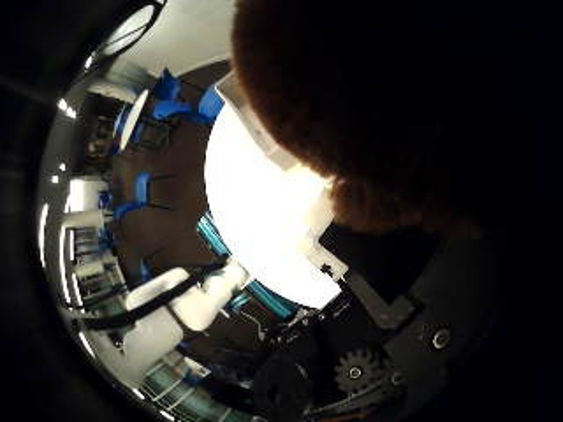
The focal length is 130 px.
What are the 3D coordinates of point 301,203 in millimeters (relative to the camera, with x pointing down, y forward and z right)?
(-16, 400, 69)

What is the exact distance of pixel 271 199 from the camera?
425mm

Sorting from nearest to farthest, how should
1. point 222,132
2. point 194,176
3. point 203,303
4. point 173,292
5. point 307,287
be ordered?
point 173,292 → point 203,303 → point 307,287 → point 222,132 → point 194,176

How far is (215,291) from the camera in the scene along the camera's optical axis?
1.067 feet

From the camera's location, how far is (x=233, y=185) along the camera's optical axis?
1.511 feet

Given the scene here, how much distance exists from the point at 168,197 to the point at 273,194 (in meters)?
2.220

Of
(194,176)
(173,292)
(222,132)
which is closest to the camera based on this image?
(173,292)

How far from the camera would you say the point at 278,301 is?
0.504m

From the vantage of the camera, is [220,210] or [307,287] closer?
[307,287]

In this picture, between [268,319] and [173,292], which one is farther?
[268,319]

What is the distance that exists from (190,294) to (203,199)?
1.528 meters

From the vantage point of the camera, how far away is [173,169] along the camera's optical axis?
5.656ft

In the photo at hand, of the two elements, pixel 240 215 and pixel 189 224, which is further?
pixel 189 224

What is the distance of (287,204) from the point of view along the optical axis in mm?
412

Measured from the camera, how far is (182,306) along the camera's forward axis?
0.228 meters

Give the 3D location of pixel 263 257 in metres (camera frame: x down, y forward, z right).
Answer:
(0.169, 0.441, -0.054)

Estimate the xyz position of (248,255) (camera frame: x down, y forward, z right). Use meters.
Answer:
(0.170, 0.455, -0.107)

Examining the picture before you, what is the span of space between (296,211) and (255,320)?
67.40 inches

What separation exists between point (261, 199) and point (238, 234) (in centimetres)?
15.4

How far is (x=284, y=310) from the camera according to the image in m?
0.498

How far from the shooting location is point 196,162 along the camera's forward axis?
1.597 m

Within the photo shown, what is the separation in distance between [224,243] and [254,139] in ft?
1.524

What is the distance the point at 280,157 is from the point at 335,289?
436 millimetres
